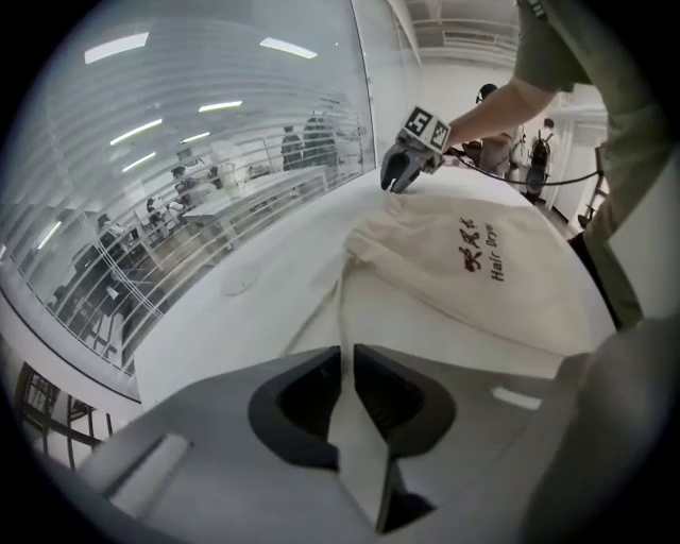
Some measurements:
| more distant of pixel <252, 249> / pixel <324, 335> | Pixel <252, 249>. |
| nearer to lens (pixel <252, 338> / pixel <277, 244>) | Pixel <252, 338>. |
| measured distance pixel <324, 335> to pixel <252, 249> | 20.4 centimetres. |
| pixel <277, 244>–pixel <252, 338> distance | 16.1 centimetres. |
